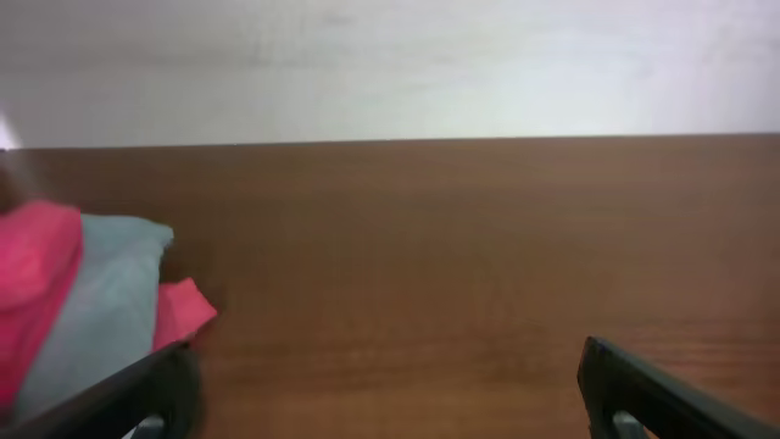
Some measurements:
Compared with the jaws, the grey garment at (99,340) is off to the left.
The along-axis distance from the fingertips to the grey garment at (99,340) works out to thirteen centimetres.
